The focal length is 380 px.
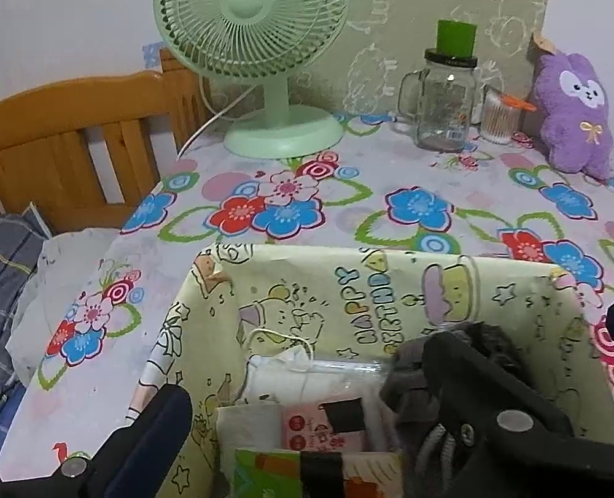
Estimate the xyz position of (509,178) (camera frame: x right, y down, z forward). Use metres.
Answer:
(0.265, -0.099, 0.445)

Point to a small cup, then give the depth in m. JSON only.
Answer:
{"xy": [500, 116], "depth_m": 0.507}

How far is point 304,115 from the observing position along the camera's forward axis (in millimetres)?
553

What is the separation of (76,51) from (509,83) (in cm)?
80.3

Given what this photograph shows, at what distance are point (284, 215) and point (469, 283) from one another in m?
0.24

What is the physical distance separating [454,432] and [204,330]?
0.449 feet

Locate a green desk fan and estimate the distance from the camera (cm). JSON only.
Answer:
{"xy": [254, 24], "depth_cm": 34.4}

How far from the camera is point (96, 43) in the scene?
557 millimetres

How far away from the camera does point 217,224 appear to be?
1.261 feet

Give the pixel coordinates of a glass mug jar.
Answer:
[444, 98]

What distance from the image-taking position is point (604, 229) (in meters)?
0.36

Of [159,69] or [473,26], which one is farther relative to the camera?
[159,69]

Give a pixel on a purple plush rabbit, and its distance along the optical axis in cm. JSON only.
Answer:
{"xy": [576, 116], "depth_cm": 43.8}

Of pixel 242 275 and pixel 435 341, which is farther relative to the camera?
pixel 242 275

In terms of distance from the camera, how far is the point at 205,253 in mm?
190

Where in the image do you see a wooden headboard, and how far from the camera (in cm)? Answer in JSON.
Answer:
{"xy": [51, 141], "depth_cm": 66.4}

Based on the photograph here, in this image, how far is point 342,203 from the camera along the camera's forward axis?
1.322 feet

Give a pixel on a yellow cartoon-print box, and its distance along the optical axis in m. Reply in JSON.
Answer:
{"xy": [389, 294], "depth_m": 0.193}

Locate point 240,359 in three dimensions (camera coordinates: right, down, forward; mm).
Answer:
(-40, 65, 216)

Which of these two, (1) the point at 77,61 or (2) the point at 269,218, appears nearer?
(2) the point at 269,218

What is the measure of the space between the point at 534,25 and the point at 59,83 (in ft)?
2.87

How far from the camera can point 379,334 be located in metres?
0.21

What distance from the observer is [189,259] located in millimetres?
343
